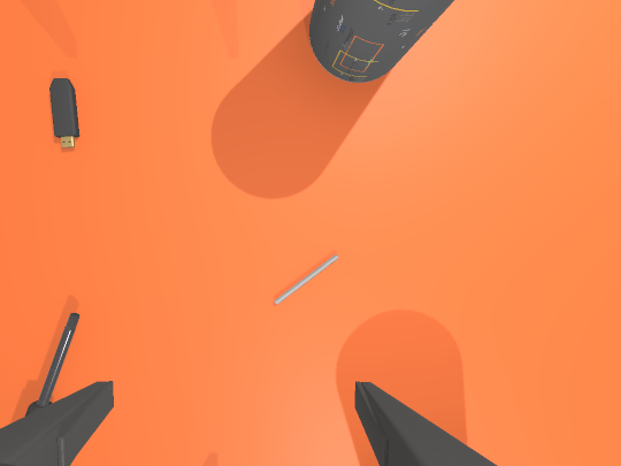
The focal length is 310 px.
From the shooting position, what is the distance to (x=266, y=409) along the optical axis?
22.3 centimetres

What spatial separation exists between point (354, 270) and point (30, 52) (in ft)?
0.86

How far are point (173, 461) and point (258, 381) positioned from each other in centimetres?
8.5

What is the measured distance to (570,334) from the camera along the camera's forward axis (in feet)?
0.84

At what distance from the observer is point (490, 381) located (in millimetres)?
248

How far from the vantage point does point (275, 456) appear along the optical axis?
22.6 cm

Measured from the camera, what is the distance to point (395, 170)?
0.738 feet

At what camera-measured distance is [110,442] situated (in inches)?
8.13

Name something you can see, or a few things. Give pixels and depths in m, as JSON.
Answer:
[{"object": "plug", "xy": [64, 111], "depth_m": 0.181}]

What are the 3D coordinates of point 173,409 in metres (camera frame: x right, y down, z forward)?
(-0.099, 0.125, 0.212)

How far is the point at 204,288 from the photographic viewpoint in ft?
0.69

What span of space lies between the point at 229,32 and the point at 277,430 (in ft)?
0.92

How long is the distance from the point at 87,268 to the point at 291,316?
0.475 feet

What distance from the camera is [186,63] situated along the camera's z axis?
197mm

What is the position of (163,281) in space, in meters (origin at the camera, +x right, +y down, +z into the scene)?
(-0.103, 0.034, 0.205)
